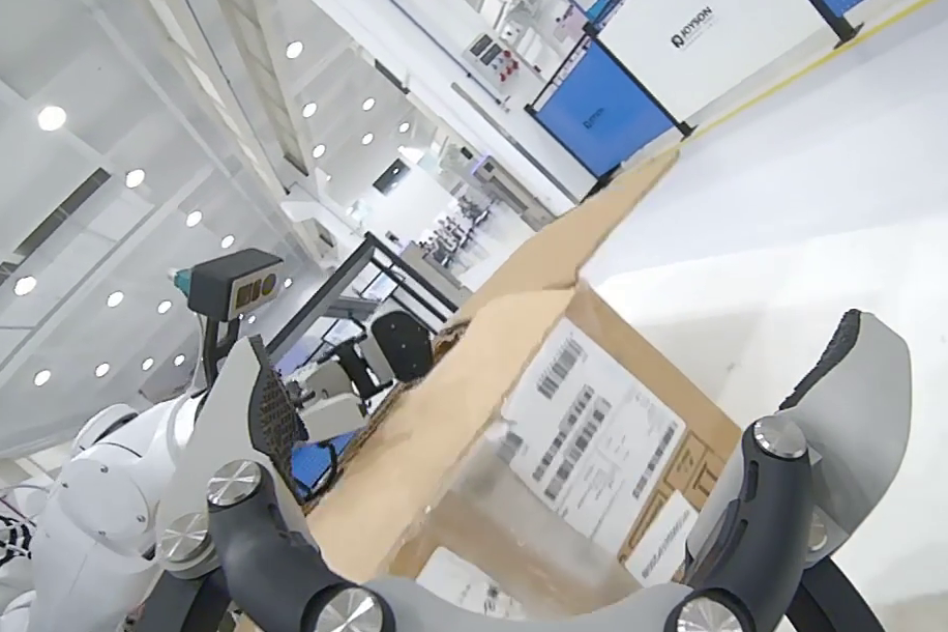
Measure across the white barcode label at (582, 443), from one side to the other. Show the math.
Actual span ≈ 7.4 cm
Edge pixels: (539, 496), (636, 379)
Span in the image = sqrt((636 - 539)^2 + (496 - 379)^2) = 152 px
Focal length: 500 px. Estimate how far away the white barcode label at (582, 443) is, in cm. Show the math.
Distance = focal length * actual span / span in the image = 500 * 7.4 / 152 = 24.3 cm
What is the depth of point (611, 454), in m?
0.247
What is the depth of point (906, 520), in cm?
20.9
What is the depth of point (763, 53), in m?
3.057
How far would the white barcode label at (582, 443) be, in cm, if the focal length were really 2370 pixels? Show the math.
Distance = focal length * actual span / span in the image = 2370 * 7.4 / 152 = 115.4 cm
